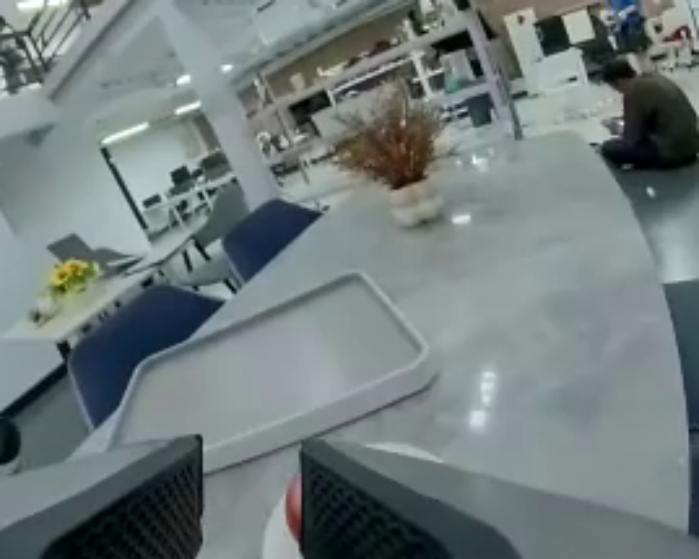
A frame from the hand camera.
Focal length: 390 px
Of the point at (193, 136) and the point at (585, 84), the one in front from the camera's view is the point at (585, 84).
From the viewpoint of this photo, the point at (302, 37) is 2.8 m away.
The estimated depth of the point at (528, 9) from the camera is 5.1 m.
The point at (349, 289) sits 0.6 m from the camera.
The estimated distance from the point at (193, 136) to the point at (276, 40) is 4.5 m.
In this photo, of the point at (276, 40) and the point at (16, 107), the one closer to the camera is the point at (276, 40).
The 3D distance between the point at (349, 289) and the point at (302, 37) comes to 2.9 m.
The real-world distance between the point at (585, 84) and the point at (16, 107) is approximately 6.8 m.
